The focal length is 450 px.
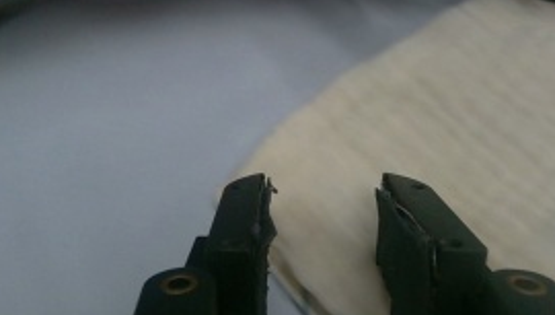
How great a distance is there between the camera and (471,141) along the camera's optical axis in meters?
0.12

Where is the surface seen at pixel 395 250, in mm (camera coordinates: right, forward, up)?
(23, 87, -18)

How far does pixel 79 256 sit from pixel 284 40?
103 mm

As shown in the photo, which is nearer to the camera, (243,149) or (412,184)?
(412,184)

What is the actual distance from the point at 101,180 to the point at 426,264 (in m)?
0.11

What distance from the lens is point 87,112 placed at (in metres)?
0.17

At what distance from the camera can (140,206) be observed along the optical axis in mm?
140

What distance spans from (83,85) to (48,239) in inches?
2.46

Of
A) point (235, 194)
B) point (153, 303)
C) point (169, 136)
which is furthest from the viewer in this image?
point (169, 136)

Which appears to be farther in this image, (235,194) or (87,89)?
(87,89)

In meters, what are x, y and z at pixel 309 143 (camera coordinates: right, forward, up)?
(0.010, 0.135, 0.004)

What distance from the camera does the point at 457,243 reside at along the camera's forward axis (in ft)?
0.24

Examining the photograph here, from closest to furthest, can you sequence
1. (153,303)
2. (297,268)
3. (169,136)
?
(153,303), (297,268), (169,136)

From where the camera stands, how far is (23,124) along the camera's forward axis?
0.549 ft

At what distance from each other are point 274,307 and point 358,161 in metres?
0.05

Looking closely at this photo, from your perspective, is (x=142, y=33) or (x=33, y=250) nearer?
(x=33, y=250)

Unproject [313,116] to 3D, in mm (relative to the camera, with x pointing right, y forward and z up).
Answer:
(11, 142, 13)

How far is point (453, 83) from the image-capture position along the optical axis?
0.14m

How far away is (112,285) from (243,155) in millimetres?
54

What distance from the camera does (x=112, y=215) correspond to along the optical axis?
0.14 metres

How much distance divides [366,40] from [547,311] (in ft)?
0.40

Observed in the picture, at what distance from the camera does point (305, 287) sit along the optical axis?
12.0cm

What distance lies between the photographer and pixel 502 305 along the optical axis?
2.45 inches
